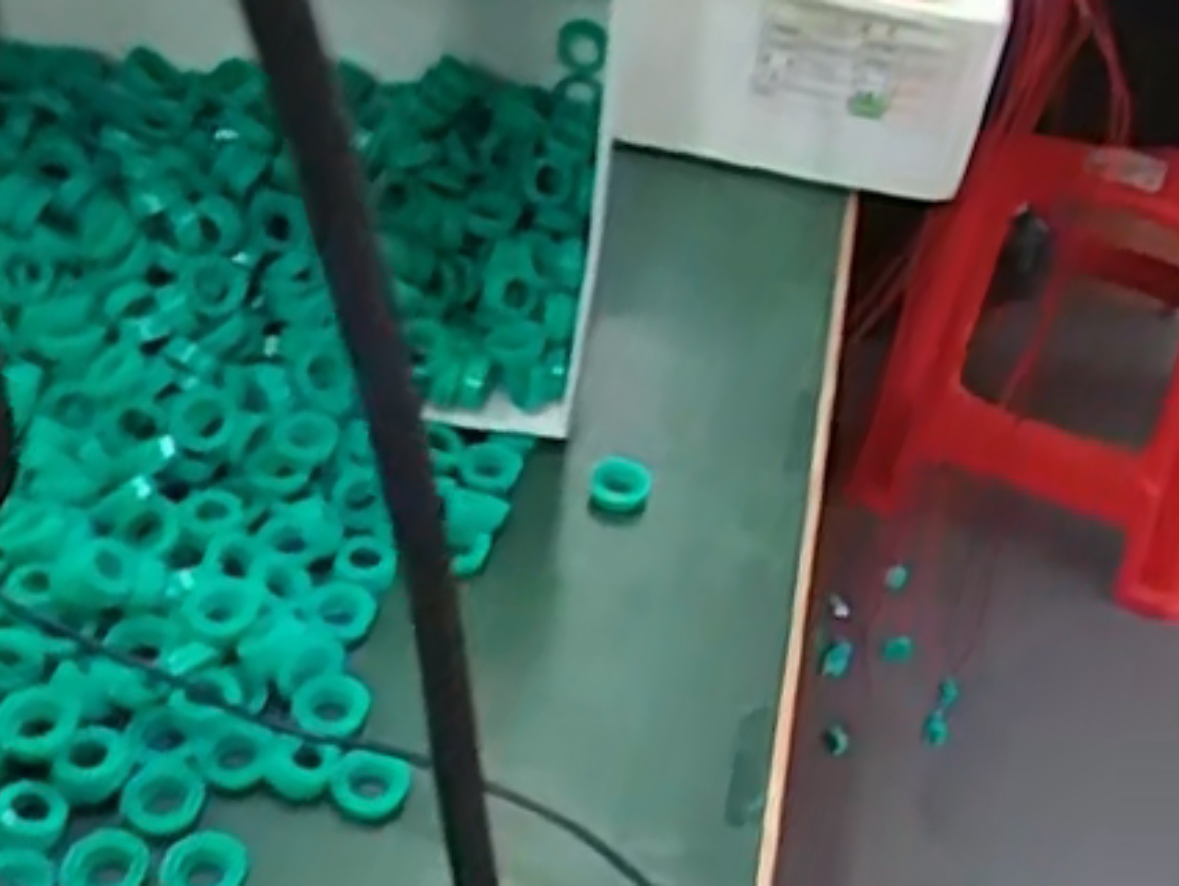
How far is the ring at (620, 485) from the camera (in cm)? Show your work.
Edge pixels: (588, 485), (651, 485)
Actual size ~ 2.4 cm
Size in the image = 651 - 588 = 63 px
Focal length ~ 1540 px
Distance from the camera = focal length * actual size / size in the image = 1540 * 2.4 / 63 = 58.7 cm
